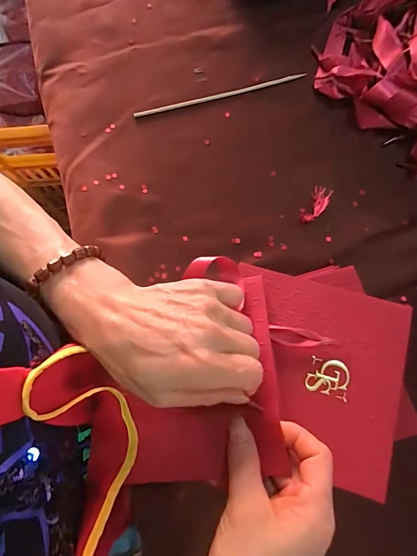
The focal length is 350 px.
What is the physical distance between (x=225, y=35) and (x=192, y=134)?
0.438 feet

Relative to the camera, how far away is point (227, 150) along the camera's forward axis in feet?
1.28

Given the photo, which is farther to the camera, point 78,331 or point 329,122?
point 329,122

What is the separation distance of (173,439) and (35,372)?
0.392ft

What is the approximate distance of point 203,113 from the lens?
40.1cm

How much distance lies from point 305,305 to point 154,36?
0.37 metres

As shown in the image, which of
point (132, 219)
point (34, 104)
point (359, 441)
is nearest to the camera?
point (359, 441)

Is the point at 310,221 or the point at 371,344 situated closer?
the point at 371,344

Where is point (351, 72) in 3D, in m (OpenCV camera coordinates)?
(0.153, -0.220, 0.375)

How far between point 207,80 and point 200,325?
324 mm

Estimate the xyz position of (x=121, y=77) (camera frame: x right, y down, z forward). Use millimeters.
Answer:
(-100, -232, 405)

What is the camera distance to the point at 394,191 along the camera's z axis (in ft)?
1.25

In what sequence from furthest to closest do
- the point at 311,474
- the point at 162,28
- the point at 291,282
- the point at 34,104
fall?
1. the point at 34,104
2. the point at 162,28
3. the point at 291,282
4. the point at 311,474

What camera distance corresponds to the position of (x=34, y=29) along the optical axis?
1.366 feet

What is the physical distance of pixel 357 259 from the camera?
362 mm

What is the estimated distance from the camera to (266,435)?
23.2cm

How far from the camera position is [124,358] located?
0.20 m

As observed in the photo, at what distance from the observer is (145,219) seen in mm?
368

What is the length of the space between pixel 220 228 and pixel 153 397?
212mm

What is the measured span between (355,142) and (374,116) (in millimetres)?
31

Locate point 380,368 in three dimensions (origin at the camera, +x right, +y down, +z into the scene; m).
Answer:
(0.129, 0.068, 0.263)

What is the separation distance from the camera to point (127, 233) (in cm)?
35.7
